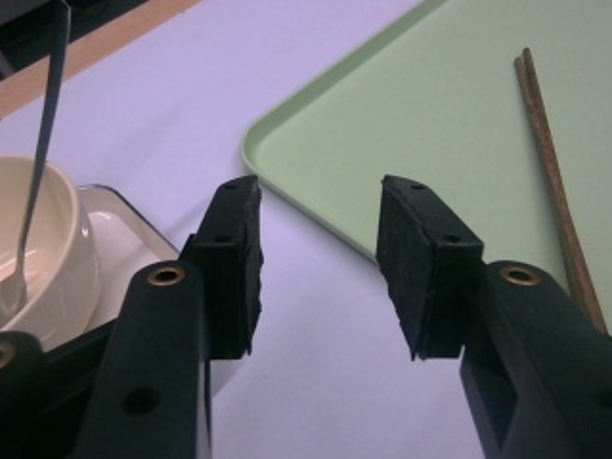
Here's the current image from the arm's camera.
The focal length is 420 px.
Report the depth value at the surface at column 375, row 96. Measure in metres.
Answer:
~0.312 m
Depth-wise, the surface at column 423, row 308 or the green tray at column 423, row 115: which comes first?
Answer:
The surface at column 423, row 308
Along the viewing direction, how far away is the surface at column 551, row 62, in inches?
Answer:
~12.5 in
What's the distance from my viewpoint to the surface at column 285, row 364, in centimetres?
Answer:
~20.2 cm
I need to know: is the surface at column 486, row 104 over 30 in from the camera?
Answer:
No
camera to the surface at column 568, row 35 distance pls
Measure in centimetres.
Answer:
~33.4 cm
